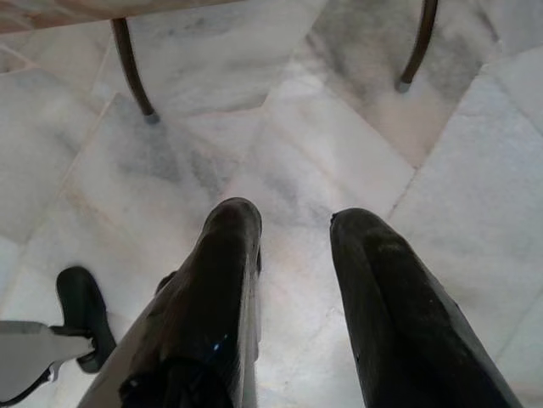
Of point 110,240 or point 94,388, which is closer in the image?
point 94,388

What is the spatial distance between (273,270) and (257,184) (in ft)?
0.543

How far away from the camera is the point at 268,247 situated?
63.9 cm

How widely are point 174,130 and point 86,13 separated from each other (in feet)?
0.916

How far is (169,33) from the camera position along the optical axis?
638 mm

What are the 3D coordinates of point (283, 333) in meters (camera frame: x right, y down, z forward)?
(0.028, 0.251, 0.640)

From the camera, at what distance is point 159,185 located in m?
0.634

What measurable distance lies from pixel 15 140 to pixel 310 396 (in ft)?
2.395

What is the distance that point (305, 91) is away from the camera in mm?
641

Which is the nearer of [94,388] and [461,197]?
[94,388]

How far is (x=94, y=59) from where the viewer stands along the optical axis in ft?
2.075

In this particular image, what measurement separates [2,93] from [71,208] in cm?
24.9

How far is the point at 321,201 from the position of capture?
64.5cm

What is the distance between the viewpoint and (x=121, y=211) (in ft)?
2.076

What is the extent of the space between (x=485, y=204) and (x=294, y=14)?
516mm

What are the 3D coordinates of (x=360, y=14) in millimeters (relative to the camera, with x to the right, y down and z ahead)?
(174, -355, 642)

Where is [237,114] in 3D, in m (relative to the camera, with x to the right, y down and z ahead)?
(-0.058, -0.162, 0.637)

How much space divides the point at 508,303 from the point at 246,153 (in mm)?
587

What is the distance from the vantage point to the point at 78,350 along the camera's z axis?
1.881 feet

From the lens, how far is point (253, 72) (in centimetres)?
63.9
